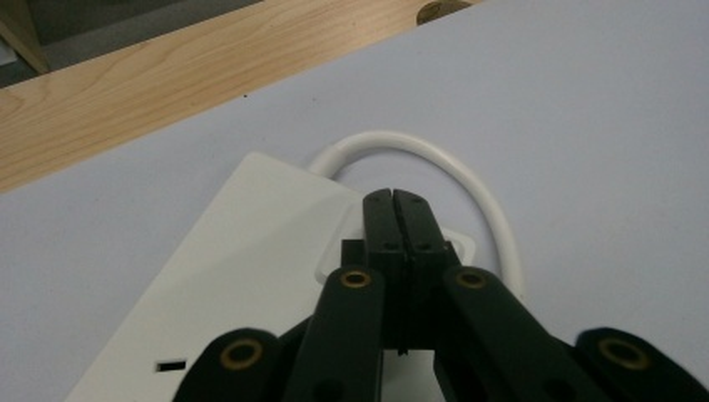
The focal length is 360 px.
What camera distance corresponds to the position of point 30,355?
120mm

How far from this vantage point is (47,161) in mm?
182

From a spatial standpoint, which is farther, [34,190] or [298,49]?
[298,49]

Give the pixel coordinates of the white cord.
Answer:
[469, 180]

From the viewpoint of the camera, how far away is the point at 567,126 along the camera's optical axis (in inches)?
6.63

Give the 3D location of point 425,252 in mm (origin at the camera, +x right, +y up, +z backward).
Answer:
(15, -11, -77)

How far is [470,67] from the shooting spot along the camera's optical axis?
18.6 cm

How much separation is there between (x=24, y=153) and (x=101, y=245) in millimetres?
94

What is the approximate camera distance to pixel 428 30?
0.198 metres

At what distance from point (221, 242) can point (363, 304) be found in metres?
0.065

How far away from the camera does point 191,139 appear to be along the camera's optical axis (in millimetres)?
161

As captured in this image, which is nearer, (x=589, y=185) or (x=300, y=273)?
(x=300, y=273)

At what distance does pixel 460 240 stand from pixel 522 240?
5.7 cm

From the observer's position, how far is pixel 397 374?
0.080 m

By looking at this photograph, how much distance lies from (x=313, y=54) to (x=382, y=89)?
0.220 ft

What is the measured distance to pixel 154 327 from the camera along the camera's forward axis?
100 millimetres

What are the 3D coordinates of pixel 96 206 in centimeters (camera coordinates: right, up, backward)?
(-10.5, -0.2, -14.6)

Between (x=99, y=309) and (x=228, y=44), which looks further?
(x=228, y=44)
